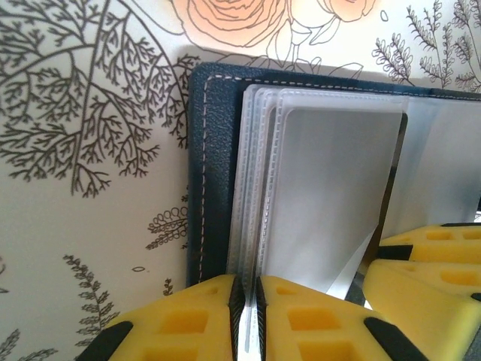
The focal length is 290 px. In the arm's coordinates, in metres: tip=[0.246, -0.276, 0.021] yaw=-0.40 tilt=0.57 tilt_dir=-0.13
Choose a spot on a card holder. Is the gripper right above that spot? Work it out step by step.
Card holder: pixel (214, 150)
Going straight down, the gripper lands at: (248, 288)
Gap right in the image ≈ -0.010 m
Gap up in the image ≈ 0.046 m
Image right, in the arm's axes = (cos(yaw), sin(yaw)) = (cos(-0.40), sin(-0.40)) = (0.921, -0.389)
Image up, in the arm's axes = (-sin(yaw), cos(yaw)) = (0.389, 0.921)
Move = gap right · image right + gap up · image up = -0.010 · (0.921, -0.389) + 0.046 · (0.389, 0.921) = (0.009, 0.046) m
New position = tip + move = (0.246, -0.276) + (0.009, 0.046) = (0.255, -0.230) m
Distance to move = √(0.009² + 0.046²) = 0.047 m
Lined up (within 0.02 m)? 0.047 ≥ 0.02, so no
